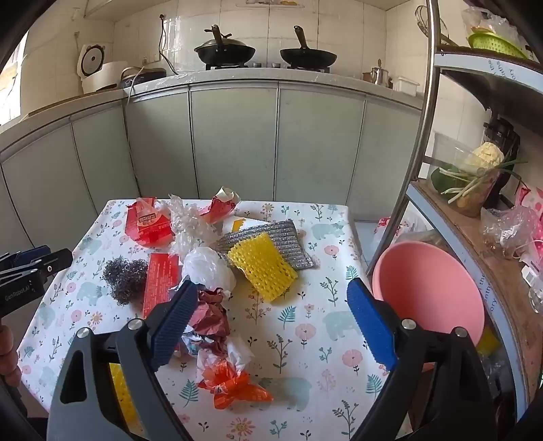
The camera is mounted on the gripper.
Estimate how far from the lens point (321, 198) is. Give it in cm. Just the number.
107.8

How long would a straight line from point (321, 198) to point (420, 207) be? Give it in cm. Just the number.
65.1

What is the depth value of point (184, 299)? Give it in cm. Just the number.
9.1

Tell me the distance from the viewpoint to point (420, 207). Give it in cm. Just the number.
44.6

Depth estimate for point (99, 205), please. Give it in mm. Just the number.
687

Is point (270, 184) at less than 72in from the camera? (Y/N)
Y.

